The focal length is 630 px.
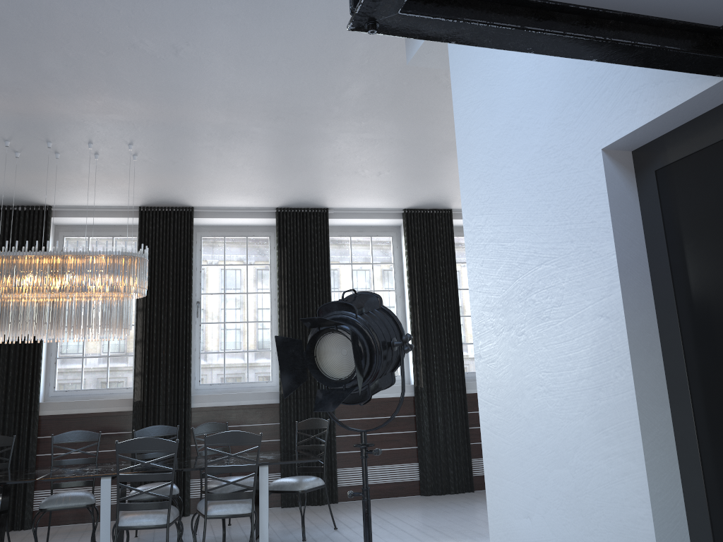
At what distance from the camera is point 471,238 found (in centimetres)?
277

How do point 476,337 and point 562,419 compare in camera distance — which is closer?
point 562,419

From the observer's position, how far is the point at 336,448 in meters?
6.93

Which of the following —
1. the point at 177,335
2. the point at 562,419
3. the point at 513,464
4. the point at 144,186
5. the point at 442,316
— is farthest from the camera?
the point at 442,316

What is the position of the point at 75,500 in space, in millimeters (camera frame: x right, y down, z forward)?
(-2324, 2063, 5078)

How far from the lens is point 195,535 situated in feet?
15.3

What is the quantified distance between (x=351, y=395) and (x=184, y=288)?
16.7 ft

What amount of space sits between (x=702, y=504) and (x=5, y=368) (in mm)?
6596

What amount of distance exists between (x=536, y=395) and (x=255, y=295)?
5577mm

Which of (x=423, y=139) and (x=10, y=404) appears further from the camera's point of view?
(x=10, y=404)

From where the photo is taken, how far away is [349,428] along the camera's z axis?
226 cm

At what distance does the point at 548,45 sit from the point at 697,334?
36.8 inches

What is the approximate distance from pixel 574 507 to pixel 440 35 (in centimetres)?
158

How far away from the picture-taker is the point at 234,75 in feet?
13.9

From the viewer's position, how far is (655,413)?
1785mm

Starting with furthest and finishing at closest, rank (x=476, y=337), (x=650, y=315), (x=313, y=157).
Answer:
(x=313, y=157) → (x=476, y=337) → (x=650, y=315)

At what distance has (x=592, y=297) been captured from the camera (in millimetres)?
1968

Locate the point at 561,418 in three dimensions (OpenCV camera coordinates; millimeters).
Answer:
(675, 584, 2110)

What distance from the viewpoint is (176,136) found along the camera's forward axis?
17.0 ft

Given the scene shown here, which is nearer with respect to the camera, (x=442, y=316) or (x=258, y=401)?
(x=258, y=401)

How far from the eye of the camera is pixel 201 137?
523 centimetres

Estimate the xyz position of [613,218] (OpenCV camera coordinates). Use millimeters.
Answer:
(763, -83, 1896)

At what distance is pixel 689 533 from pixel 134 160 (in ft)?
16.6
